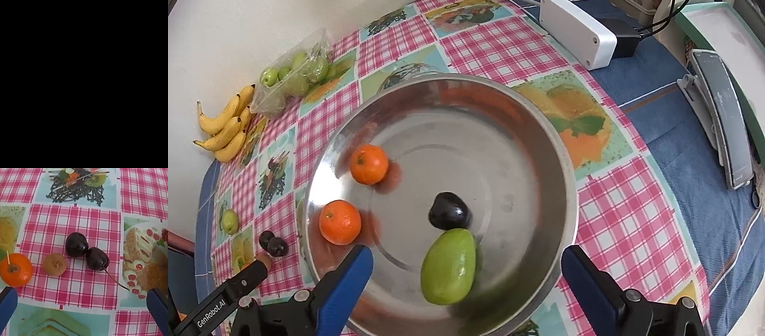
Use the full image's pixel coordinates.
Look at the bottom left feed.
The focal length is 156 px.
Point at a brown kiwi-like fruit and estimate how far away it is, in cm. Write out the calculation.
Pixel: (54, 264)
Opposite edges: (46, 273), (63, 255)
Size in the image = √((63 − 46)² + (273 − 255)²) = 25 px
Actual size ≈ 2.6 cm
Distance from the camera = focal length × actual size / size in the image = 156 × 2.6 / 25 = 16.2 cm
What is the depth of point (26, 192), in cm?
21.4
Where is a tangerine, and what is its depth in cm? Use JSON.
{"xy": [16, 270], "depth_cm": 14.5}
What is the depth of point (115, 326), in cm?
15.6
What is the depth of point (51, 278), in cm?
17.3
